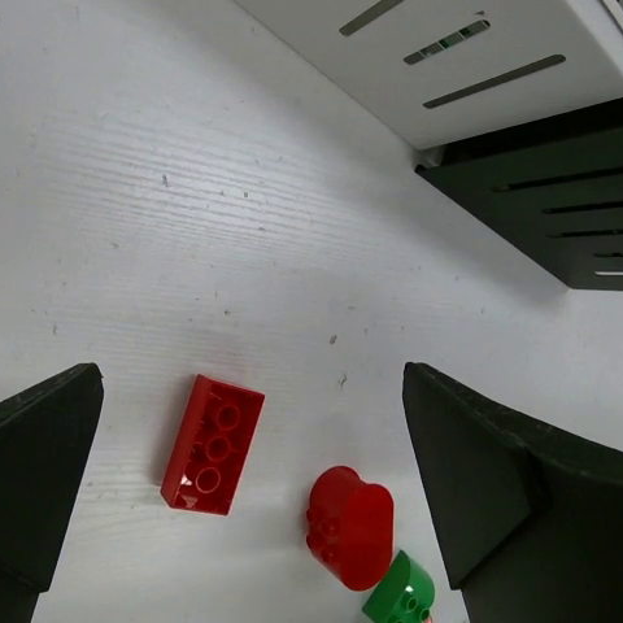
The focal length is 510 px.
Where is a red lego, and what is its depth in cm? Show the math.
Position in the image: (217, 428)
Endpoints: (191, 509), (231, 385)
Span in the image = sqrt((231 - 191)^2 + (509 - 385)^2) = 130 px
Real span ≈ 6.3 cm
Distance = focal length * real span / span in the image = 510 * 6.3 / 130 = 24.7 cm
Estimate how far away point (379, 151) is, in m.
0.306
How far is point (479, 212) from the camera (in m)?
0.338
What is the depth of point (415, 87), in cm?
26.2
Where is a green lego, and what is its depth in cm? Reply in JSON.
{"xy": [401, 597], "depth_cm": 32.1}
